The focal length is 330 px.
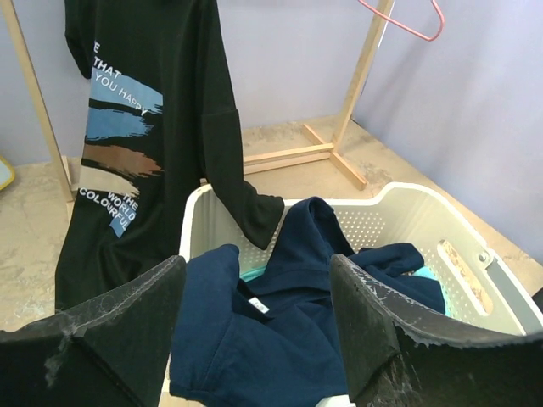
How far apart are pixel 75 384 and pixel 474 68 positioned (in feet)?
3.04

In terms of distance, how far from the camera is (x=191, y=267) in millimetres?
296

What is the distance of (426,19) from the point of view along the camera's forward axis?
825 millimetres

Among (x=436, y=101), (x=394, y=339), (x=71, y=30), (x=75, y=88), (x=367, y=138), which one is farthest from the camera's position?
(x=367, y=138)

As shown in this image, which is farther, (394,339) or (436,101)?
(436,101)

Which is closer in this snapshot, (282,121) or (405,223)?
(405,223)

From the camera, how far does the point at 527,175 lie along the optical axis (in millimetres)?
722

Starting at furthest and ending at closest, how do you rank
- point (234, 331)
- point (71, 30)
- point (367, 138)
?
point (367, 138) > point (71, 30) > point (234, 331)

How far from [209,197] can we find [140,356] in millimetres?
315

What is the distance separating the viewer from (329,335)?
0.36m

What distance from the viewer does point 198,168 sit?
0.40 meters

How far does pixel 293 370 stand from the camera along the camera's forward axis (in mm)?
264

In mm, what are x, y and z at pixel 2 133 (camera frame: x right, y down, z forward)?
(-503, -134, 599)

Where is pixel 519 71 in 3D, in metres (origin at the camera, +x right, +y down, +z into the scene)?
(0.516, -0.285, 0.690)

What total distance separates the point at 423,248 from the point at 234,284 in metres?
0.34

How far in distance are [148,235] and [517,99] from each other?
0.79 metres

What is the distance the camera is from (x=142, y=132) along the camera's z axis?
44.2 centimetres

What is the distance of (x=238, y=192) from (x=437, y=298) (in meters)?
0.30

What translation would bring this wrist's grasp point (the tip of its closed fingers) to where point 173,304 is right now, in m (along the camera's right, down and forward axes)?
(-0.032, 0.014, -0.018)

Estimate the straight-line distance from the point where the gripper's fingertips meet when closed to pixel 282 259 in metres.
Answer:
0.31

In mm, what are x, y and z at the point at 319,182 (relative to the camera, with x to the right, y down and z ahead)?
(103, -56, 777)

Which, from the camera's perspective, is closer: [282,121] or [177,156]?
[177,156]

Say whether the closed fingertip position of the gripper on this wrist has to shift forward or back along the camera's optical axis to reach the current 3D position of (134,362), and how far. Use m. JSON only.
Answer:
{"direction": "back", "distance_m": 0.054}

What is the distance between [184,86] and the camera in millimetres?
331

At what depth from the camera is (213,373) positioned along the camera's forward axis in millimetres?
203

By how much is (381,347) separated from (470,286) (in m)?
0.43

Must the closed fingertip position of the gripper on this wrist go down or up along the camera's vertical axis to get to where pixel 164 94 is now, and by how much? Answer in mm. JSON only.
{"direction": "up", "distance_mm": 152}
